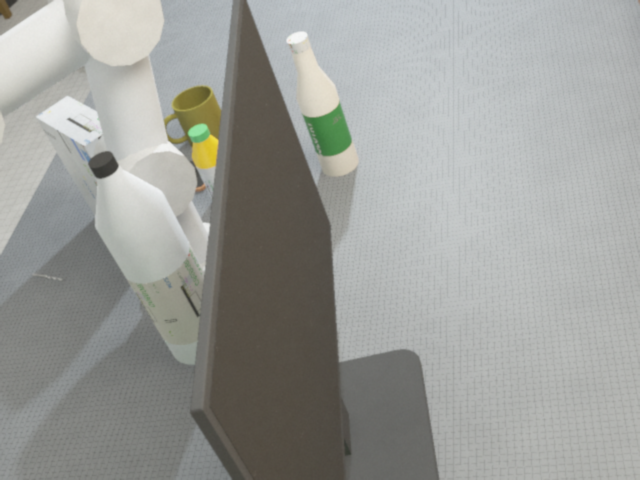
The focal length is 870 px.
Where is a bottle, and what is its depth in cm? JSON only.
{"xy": [150, 253], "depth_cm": 101.3}
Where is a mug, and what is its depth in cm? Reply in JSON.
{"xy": [196, 114], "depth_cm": 147.5}
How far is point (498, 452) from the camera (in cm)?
91.4
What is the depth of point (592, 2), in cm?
151.1
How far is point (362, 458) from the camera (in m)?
0.94
